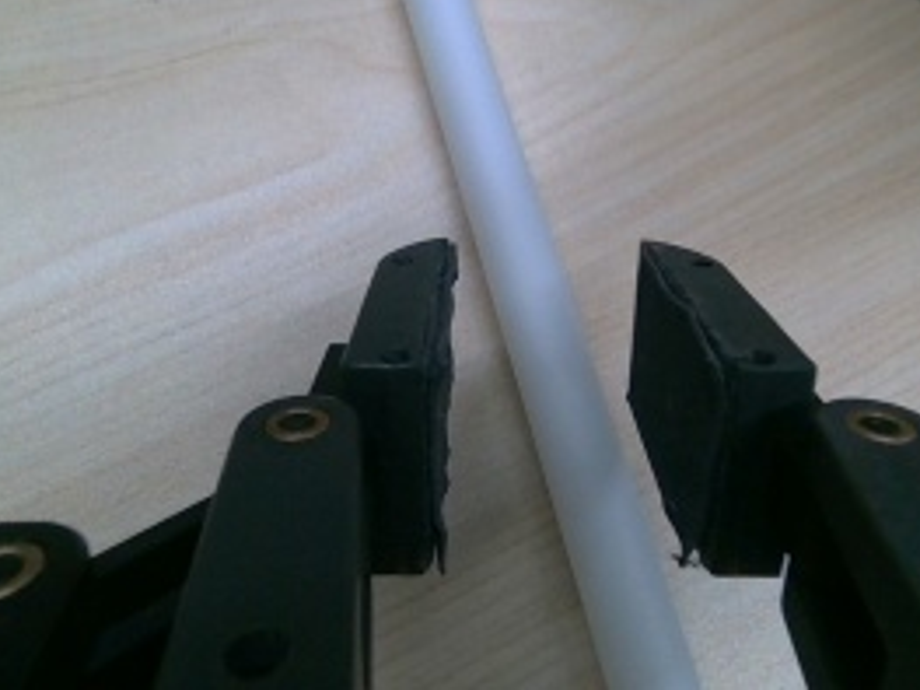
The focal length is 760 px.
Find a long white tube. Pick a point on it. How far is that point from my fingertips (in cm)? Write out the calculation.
Where the fingertips would meet: at (547, 320), depth ~ 11.4 cm
Long white tube: at (638, 639), depth ~ 10.2 cm
Forward = object depth - fingertip depth = 10.2 - 11.4 = -1.2 cm
Right of the fingertips ~ 1.1 cm
Down from the fingertips ~ 4.3 cm
Total distance = sqrt(forward**2 + right**2 + down**2) = sqrt((-1.2)**2 + 1.1**2 + 4.3**2) = 4.6 cm
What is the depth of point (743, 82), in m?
0.147
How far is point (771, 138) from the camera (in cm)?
14.3
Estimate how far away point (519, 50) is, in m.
0.146
